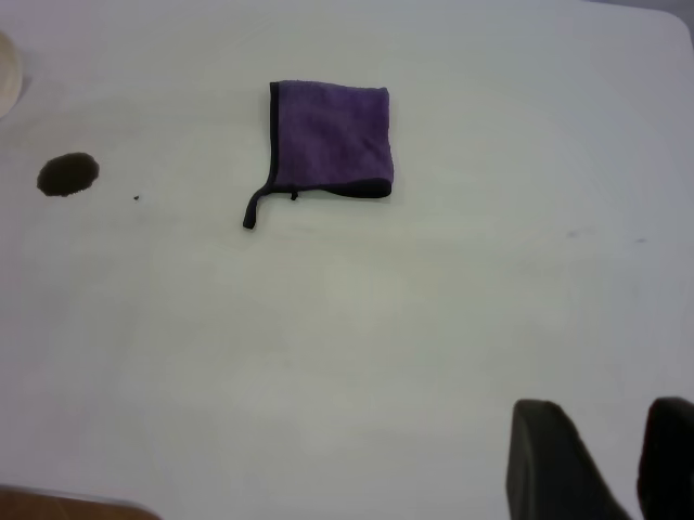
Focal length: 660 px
What is the true 3D distance from the spot at column 153, row 106 to the spot at column 380, row 328? approx. 30.2 cm
Guess how far the spot at column 214, row 460 is from the lens. approx. 45.9 cm
Need the camera-distance difference: the spot at column 85, row 155 minus the spot at column 407, row 351. approx. 8.1 cm
What's the distance to the spot at column 380, row 328 from the camera position? approx. 51.2 cm
What's the distance to the spot at column 386, row 164 from the camera position? approx. 57.5 cm
